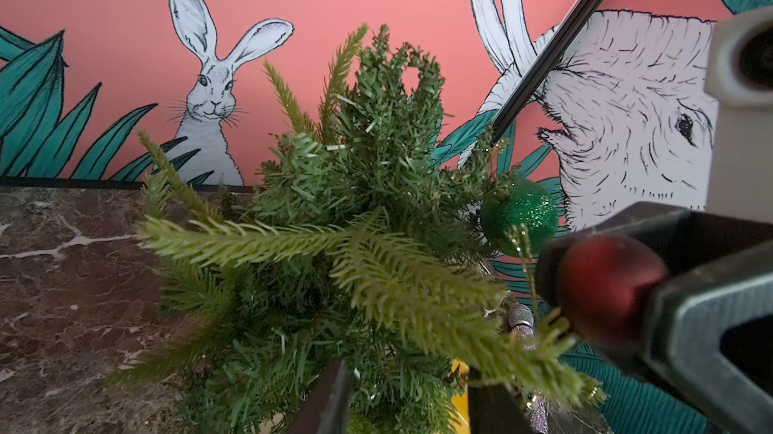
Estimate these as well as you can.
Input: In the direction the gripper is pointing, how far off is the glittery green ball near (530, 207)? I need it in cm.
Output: about 14.5 cm
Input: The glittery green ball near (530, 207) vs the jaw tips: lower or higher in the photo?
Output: higher
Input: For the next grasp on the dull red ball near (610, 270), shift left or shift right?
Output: right
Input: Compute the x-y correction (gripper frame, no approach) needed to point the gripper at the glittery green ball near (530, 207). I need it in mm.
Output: 89 mm right, 37 mm down
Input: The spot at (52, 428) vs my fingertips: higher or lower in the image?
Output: lower
